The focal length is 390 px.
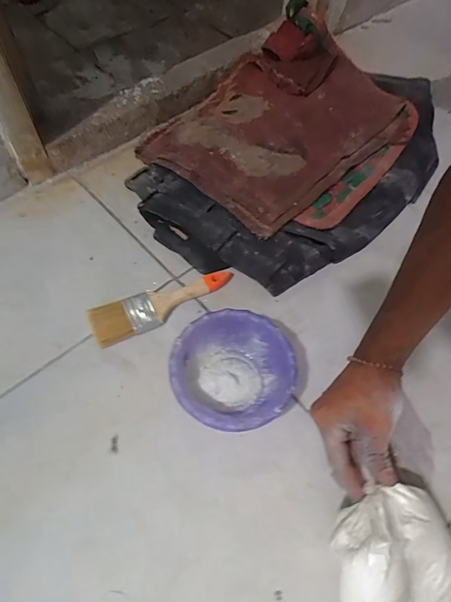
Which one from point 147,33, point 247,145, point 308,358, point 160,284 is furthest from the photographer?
point 147,33

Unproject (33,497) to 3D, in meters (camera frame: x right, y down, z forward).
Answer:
(-0.187, 0.191, 0.372)

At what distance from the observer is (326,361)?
45.8 centimetres

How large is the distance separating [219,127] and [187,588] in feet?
1.997

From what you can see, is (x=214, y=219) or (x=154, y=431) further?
(x=214, y=219)

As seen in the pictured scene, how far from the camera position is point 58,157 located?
588 millimetres

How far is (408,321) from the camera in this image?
13.41 inches

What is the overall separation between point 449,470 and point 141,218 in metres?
0.490

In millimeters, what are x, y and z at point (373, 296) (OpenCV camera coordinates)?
(187, -5, 494)

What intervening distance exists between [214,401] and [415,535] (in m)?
0.215

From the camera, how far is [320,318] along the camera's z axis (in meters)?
0.488

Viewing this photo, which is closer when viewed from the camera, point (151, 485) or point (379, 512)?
point (379, 512)

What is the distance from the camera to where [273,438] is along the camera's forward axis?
413 mm

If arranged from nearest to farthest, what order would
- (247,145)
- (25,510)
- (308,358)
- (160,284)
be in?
(25,510), (308,358), (160,284), (247,145)

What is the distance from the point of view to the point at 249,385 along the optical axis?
17.39 inches

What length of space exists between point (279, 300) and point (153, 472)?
0.254 m

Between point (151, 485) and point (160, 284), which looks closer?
point (151, 485)

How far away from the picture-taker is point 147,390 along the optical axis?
43.1 cm

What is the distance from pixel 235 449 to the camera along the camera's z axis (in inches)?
16.04

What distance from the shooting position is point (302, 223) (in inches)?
21.48

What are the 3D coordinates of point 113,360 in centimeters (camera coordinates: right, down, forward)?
(-13.0, 6.9, 44.8)

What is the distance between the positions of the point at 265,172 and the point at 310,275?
0.174 metres

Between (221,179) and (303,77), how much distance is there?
29.5 centimetres
